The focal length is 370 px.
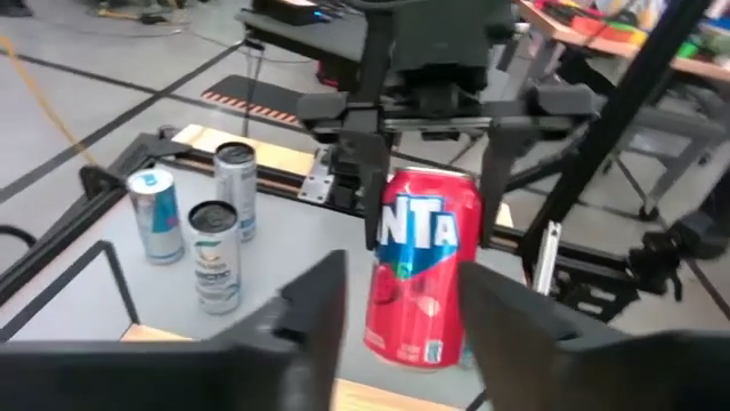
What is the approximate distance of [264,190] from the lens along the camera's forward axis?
715mm

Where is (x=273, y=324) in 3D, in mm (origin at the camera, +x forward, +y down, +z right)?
(65, 20, -17)

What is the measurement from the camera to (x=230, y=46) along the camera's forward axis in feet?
12.030

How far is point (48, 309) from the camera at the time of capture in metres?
0.457

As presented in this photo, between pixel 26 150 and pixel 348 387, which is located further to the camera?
pixel 26 150

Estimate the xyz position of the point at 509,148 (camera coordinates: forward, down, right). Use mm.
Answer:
(227, -37, 87)

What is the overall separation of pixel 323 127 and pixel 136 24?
4449mm

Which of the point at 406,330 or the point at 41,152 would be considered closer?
the point at 406,330

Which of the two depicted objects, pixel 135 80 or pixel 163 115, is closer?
pixel 163 115

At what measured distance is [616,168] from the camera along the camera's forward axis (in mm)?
3240

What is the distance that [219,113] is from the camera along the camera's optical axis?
2644 mm

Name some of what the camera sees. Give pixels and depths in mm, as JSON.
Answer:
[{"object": "can", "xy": [422, 268], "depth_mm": 214}]

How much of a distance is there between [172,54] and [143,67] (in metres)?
0.386

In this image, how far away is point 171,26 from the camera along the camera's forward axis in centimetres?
376.0

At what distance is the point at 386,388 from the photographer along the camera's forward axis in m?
0.467

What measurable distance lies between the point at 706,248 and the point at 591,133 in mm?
306

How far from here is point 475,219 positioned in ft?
0.729

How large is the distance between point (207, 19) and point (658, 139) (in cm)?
449.7
